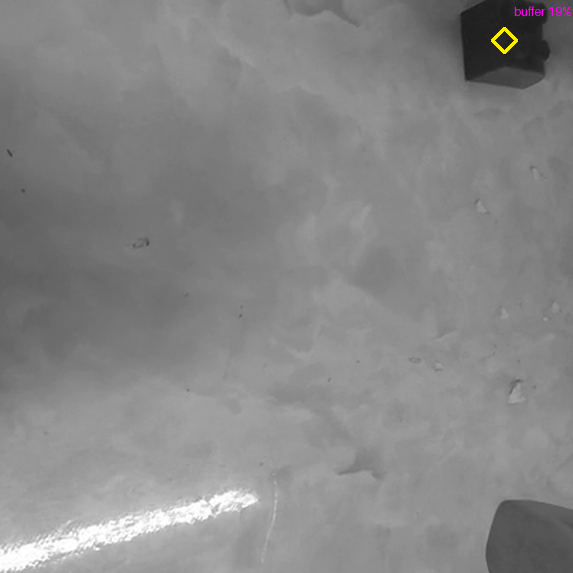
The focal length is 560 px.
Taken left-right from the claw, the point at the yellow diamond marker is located 12.9cm right.
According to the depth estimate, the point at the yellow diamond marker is 24.4cm from the camera.
